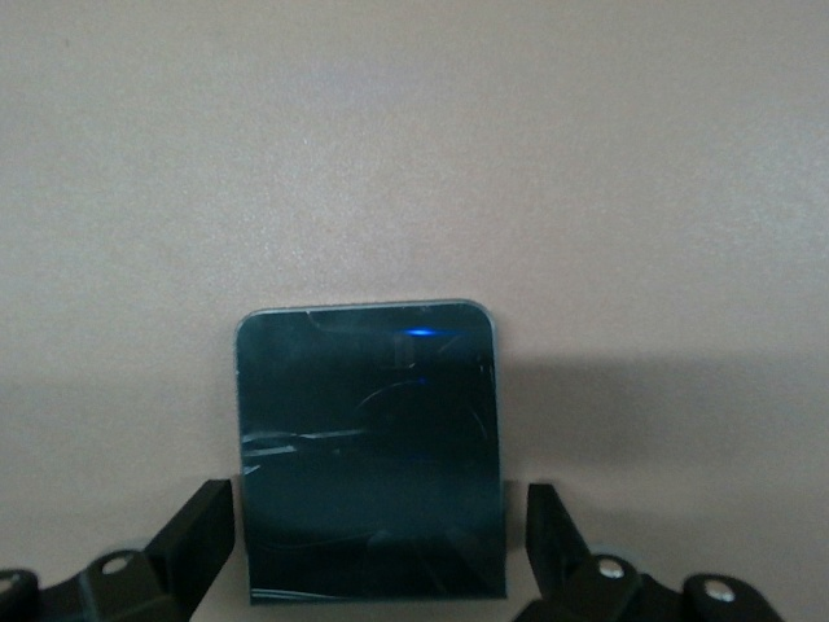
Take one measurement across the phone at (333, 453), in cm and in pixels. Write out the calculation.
Actual span ≈ 7.1 cm
Edge pixels: (241, 457), (497, 447)
Span in the image = √((497 - 241)² + (457 - 447)²) = 256 px
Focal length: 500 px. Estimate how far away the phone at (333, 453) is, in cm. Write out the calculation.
Depth = focal length × actual span / span in the image = 500 × 7.1 / 256 = 13.9 cm
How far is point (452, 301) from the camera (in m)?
0.14
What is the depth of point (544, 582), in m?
0.13
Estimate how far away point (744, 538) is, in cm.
14.9
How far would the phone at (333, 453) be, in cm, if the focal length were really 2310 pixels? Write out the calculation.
Depth = focal length × actual span / span in the image = 2310 × 7.1 / 256 = 64.1 cm
